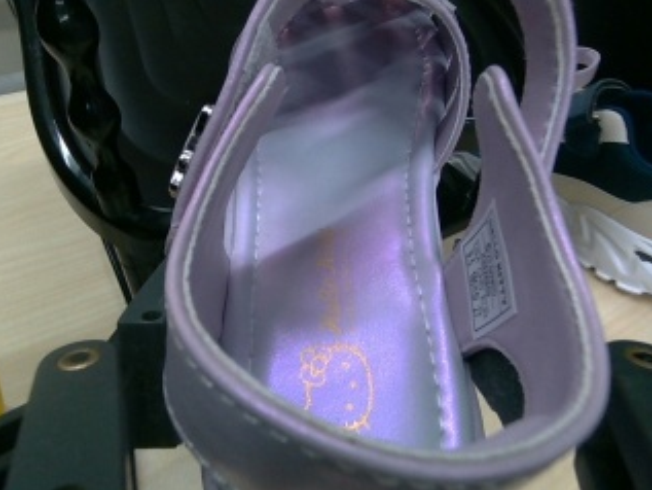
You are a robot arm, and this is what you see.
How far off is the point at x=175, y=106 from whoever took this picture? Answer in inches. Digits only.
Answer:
8.1
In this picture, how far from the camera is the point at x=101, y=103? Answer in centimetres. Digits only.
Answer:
13.9
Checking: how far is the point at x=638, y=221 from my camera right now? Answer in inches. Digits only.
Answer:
11.8
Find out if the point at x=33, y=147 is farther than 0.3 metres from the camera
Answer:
yes
